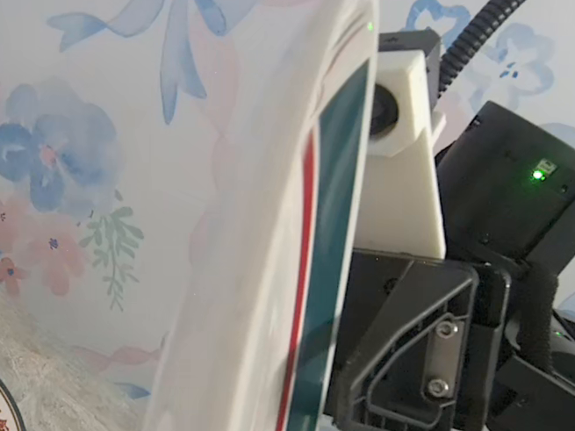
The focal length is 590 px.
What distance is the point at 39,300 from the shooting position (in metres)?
0.67

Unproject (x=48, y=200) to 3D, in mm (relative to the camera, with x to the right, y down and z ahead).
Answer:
(-269, -18, 632)

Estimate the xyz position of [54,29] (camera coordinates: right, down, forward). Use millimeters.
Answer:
(-236, -179, 580)

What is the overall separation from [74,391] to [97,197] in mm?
203

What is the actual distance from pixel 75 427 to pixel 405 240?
41.8 centimetres

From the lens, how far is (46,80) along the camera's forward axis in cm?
59.4

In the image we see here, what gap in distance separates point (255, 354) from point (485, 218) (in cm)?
26.5

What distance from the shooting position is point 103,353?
0.70 m

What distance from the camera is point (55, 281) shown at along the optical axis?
662mm

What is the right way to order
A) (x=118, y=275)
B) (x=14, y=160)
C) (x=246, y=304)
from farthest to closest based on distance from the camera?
(x=118, y=275) > (x=14, y=160) > (x=246, y=304)

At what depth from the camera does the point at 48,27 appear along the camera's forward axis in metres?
0.58

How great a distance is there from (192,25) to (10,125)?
21.9 centimetres

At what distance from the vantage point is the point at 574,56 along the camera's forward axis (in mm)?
619

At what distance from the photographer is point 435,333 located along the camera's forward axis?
9.62 inches

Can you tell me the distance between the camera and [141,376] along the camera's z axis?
71.0cm

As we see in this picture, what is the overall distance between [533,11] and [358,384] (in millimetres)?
484

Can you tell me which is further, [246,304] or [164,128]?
[164,128]

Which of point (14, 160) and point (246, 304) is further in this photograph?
point (14, 160)

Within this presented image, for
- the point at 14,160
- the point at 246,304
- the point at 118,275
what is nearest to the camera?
the point at 246,304

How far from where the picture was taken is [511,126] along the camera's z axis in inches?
12.89

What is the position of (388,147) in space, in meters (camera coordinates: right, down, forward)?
(0.034, -0.022, 0.246)

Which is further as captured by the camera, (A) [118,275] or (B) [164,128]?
(A) [118,275]
